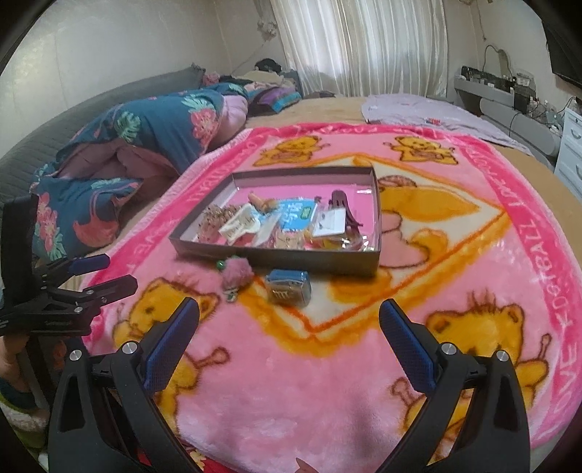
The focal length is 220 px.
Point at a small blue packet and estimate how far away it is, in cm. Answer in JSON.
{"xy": [287, 288], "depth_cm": 22.5}
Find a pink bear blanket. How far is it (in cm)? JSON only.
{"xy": [269, 385], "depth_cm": 16.8}
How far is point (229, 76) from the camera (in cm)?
175.0
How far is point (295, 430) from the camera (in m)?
0.138
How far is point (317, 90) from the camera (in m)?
2.313
